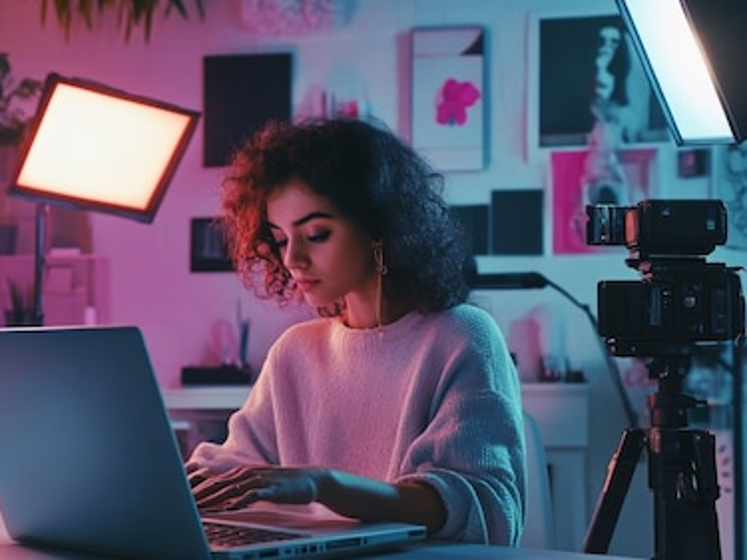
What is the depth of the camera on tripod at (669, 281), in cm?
205.7
